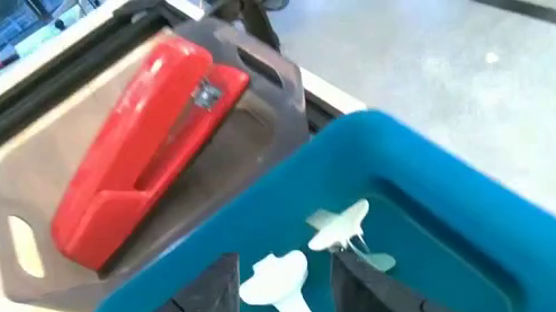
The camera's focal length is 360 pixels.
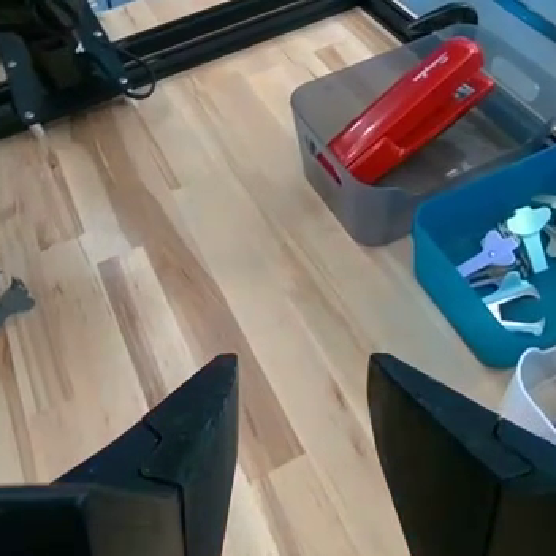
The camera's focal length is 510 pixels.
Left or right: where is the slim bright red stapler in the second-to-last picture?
Left
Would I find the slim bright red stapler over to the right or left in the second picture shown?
Right
